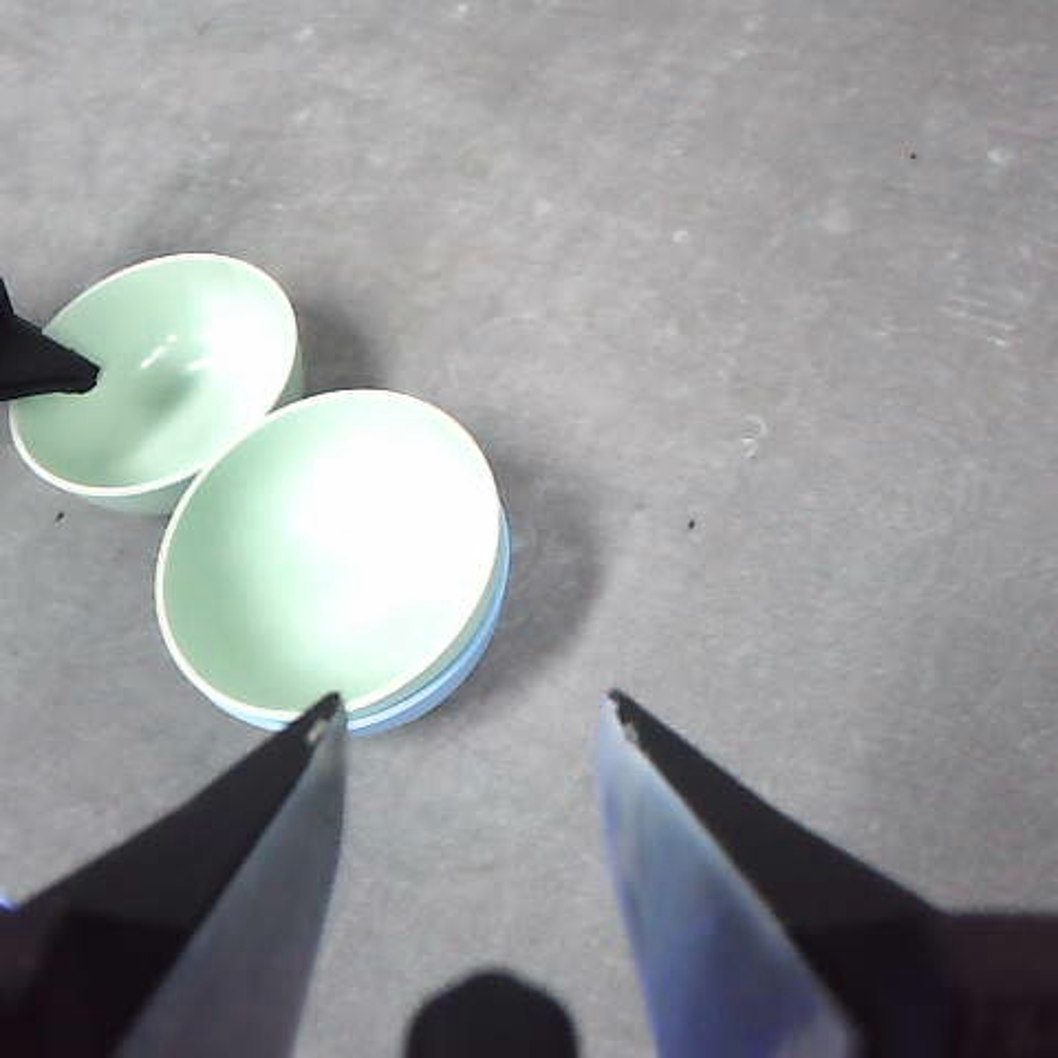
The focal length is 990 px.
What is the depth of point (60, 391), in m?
0.467
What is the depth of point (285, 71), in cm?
63.2
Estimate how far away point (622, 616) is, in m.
0.409
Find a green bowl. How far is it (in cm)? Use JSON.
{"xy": [190, 331], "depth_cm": 50.4}
